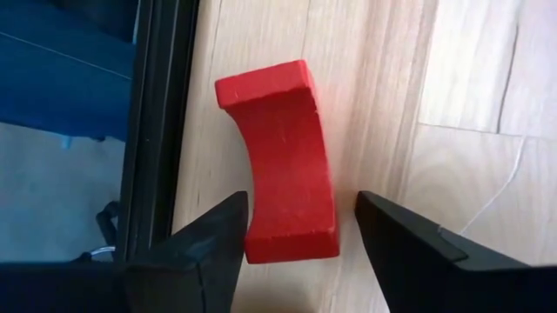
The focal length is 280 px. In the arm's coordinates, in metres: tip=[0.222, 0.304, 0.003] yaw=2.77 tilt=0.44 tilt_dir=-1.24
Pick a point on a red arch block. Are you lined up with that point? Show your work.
Red arch block: pixel (283, 156)
Going straight down, the gripper lands at: (305, 205)
Error right in the image ≈ -0.005 m
Error up in the image ≈ 0.019 m
Image right, in the arm's axes = (cos(yaw), sin(yaw)) = (cos(2.77), sin(2.77)) = (-0.932, 0.363)
Image up, in the arm's axes = (-sin(yaw), cos(yaw)) = (-0.363, -0.932)
Move = error right · image right + error up · image up = -0.005 · (-0.932, 0.363) + 0.019 · (-0.363, -0.932) = (-0.002, -0.020) m
Target = tip + move = (0.222, 0.304) + (-0.002, -0.020) = (0.220, 0.284) m
Distance to move = √((-0.002)² + (-0.020)²) = 0.02010 m
Lined up (within 0.02 m)? 0.02010 ≥ 0.02, so no
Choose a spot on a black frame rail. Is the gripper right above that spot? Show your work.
Black frame rail: pixel (161, 130)
Going straight down, the gripper lands at: (305, 205)
Error right in the image ≈ -0.064 m
Error up in the image ≈ 0.030 m
Image right, in the arm's axes = (cos(yaw), sin(yaw)) = (cos(2.77), sin(2.77)) = (-0.932, 0.363)
Image up, in the arm's axes = (-sin(yaw), cos(yaw)) = (-0.363, -0.932)
Move = error right · image right + error up · image up = -0.064 · (-0.932, 0.363) + 0.030 · (-0.363, -0.932) = (0.049, -0.051) m
Target = tip + move = (0.222, 0.304) + (0.049, -0.051) = (0.271, 0.253) m
Distance to move = √(0.049² + (-0.051)²) = 0.071 m
Lined up (within 0.02 m)? 0.071 ≥ 0.02, so no
